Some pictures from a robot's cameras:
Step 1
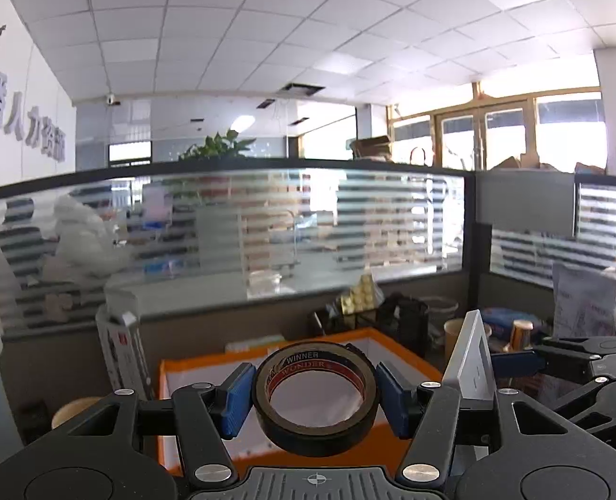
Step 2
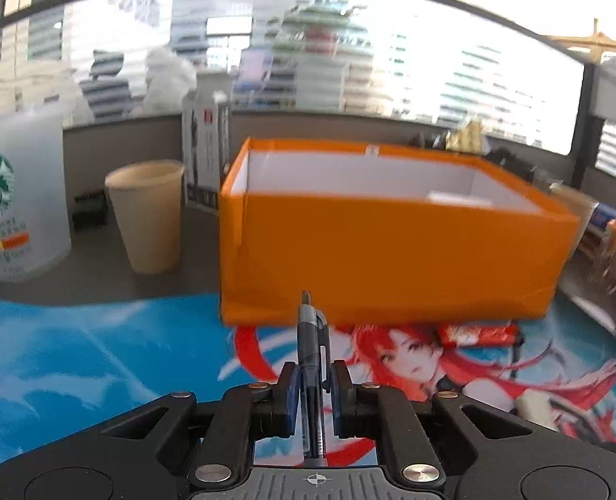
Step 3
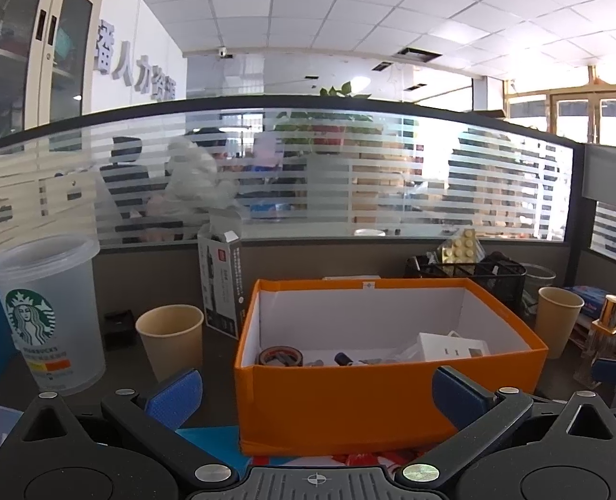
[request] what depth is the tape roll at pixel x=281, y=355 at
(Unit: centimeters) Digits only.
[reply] 41.3
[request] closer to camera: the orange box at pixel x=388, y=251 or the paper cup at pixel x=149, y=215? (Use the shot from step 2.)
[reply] orange box
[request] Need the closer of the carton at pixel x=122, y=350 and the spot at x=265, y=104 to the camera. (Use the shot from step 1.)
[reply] carton at pixel x=122, y=350
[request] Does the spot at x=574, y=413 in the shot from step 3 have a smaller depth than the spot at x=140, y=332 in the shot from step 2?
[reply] yes
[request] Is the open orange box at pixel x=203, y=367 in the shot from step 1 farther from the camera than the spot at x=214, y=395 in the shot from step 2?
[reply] yes
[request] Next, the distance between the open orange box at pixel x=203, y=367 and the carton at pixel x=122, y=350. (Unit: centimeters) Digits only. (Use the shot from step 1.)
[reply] 11.8
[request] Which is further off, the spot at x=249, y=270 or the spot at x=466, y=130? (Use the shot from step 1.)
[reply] spot at x=466, y=130
